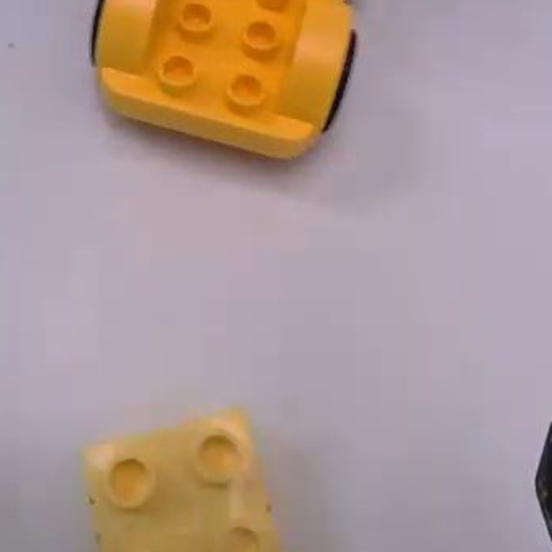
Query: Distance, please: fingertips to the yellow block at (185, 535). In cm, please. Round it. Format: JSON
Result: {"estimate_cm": 3}
